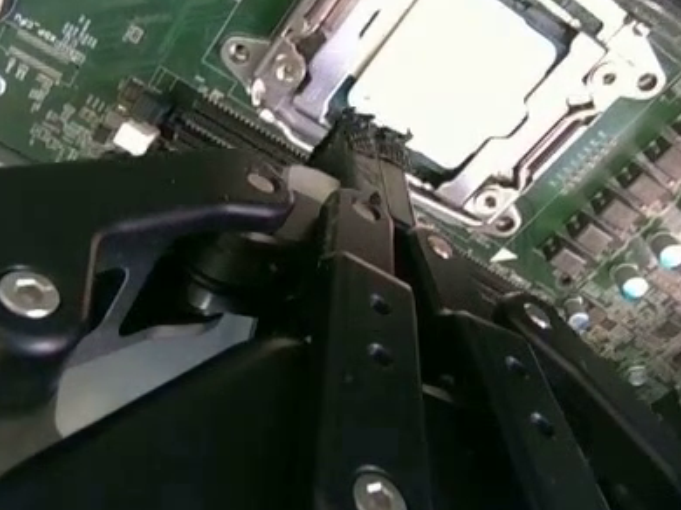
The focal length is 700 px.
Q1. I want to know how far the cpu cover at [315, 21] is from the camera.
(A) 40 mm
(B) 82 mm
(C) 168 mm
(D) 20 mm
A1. C

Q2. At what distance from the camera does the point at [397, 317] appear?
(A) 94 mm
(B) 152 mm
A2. A

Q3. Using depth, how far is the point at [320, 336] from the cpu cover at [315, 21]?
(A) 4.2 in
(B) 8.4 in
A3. A

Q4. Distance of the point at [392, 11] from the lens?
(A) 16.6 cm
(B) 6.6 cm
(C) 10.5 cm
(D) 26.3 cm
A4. A

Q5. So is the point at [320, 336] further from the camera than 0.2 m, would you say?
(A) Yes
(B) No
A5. B

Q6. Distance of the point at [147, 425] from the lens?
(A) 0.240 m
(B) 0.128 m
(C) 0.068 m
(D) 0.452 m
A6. C

